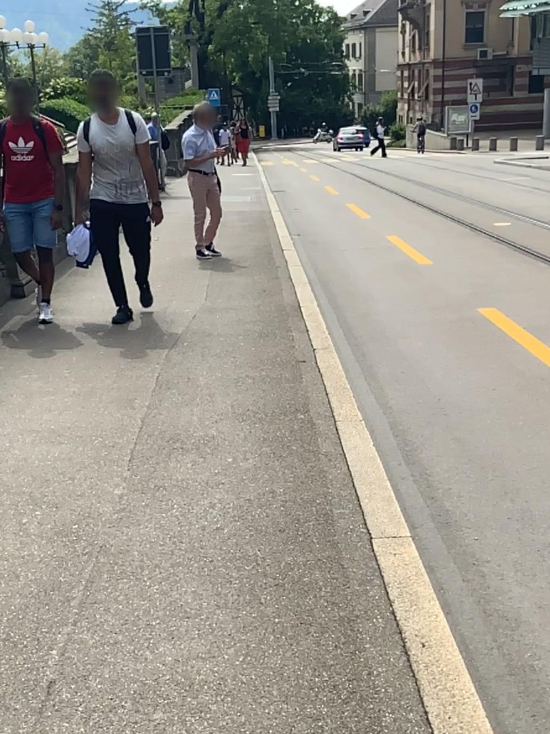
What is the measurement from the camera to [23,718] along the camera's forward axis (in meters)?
2.55

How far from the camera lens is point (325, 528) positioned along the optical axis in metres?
3.84

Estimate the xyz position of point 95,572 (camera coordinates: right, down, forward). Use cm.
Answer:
(-60, 69, 342)

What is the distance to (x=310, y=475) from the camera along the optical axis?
4.46 meters

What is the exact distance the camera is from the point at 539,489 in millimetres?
4404

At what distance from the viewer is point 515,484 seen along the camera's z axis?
4.48 meters

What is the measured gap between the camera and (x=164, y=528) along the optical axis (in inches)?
150

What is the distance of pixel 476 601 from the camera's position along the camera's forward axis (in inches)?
136

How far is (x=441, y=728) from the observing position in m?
2.51

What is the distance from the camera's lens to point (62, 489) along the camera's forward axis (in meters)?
4.19
